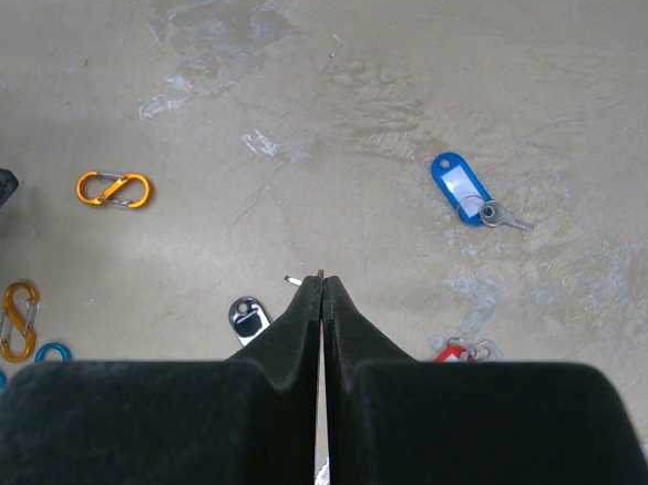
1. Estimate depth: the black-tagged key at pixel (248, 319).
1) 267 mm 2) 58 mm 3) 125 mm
1
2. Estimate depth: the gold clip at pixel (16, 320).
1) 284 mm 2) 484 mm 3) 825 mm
1
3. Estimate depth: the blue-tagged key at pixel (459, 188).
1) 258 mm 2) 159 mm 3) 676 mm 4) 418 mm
1
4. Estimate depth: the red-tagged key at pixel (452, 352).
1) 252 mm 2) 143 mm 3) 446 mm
1
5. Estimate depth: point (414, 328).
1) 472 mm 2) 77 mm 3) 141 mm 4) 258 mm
4
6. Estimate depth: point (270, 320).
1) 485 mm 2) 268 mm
2
